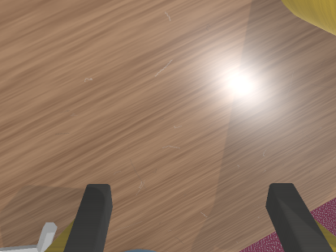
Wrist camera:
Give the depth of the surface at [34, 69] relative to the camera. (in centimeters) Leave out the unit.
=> 9.2
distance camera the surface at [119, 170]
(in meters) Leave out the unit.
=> 0.135
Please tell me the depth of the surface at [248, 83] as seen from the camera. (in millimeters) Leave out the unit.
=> 132
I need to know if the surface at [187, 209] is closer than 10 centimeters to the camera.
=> No
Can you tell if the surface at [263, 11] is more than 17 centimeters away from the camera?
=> No
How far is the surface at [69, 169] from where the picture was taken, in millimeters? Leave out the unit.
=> 123
